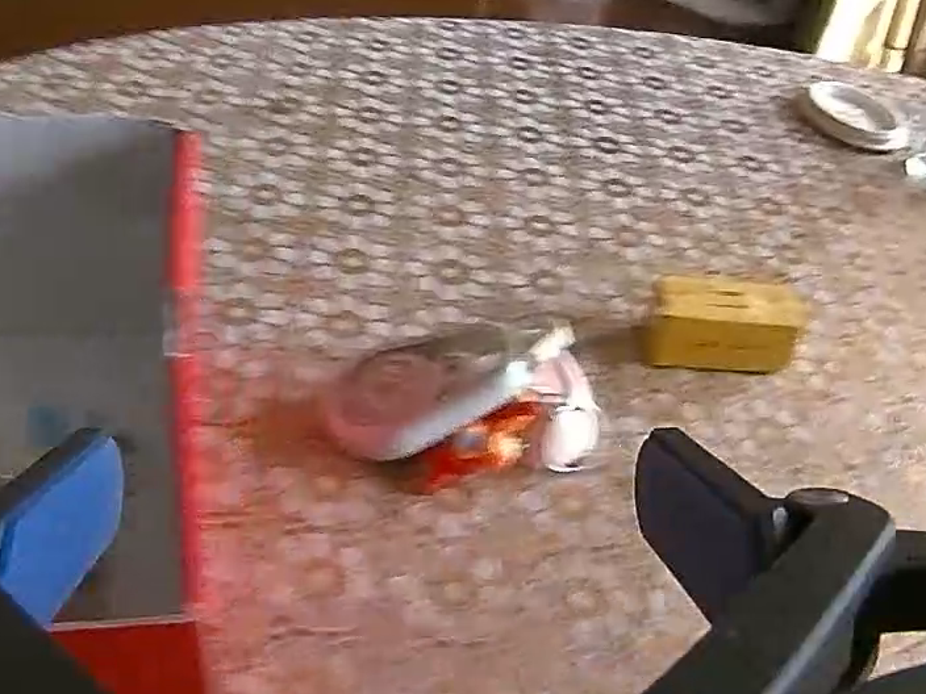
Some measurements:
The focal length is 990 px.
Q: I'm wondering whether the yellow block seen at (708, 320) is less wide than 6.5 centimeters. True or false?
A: True.
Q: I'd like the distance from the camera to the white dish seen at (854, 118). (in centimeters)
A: 64.1
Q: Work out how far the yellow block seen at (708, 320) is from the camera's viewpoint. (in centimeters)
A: 42.0
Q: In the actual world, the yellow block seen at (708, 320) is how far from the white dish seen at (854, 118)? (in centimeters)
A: 31.2
